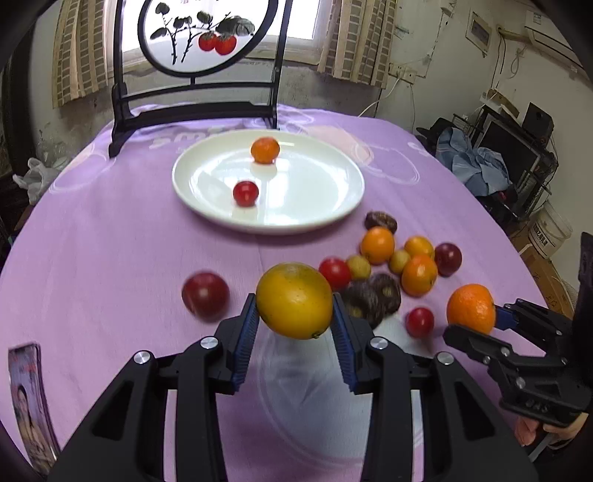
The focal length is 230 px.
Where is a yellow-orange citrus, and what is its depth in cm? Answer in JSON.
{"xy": [294, 299], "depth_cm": 9.8}
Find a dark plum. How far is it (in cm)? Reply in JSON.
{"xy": [205, 296], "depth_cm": 15.5}
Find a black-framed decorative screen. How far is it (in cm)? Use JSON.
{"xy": [199, 108], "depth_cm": 39.1}
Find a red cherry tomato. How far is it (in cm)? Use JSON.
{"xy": [244, 192], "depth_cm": 24.5}
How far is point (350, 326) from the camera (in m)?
0.089
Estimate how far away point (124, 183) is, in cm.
26.8
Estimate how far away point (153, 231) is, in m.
0.223
